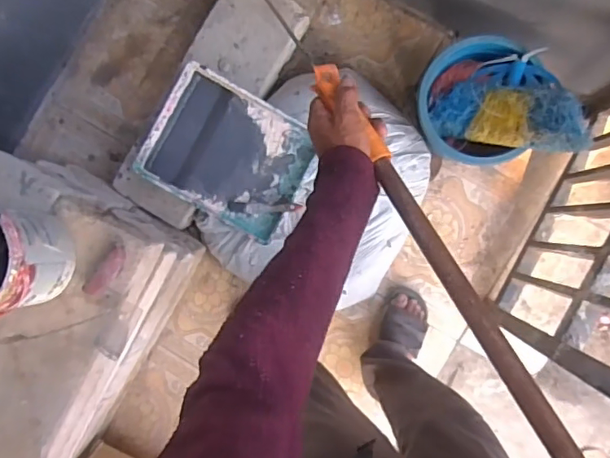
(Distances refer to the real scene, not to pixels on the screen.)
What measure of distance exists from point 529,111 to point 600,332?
2.689 feet

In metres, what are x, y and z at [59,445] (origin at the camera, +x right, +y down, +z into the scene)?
(-0.496, 0.436, 1.036)

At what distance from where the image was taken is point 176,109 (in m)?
1.230

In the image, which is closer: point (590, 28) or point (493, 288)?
point (590, 28)

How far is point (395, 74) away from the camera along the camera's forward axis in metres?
1.312

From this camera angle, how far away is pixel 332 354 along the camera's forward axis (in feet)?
4.328

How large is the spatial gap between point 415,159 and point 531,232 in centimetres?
32.0

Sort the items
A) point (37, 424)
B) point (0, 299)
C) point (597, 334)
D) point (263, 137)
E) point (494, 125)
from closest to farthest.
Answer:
point (0, 299) → point (37, 424) → point (494, 125) → point (263, 137) → point (597, 334)

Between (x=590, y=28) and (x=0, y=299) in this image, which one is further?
(x=590, y=28)

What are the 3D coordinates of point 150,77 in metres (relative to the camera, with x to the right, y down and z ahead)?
(-0.413, -0.403, 1.382)

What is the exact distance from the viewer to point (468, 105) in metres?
1.094

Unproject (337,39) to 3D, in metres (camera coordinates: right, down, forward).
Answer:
(0.081, -0.475, 1.318)

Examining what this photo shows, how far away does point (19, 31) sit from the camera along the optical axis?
3.863 feet

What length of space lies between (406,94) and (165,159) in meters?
0.613

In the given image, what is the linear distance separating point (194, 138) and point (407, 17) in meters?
0.611

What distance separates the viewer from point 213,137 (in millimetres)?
1236

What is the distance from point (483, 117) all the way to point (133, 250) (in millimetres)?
738

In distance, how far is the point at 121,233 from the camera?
95.5cm

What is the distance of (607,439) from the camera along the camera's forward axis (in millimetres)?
1487

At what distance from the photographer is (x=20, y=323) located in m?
0.998

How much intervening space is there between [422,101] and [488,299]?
0.510 meters

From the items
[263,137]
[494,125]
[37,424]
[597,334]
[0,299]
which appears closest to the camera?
[0,299]

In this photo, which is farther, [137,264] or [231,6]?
[231,6]
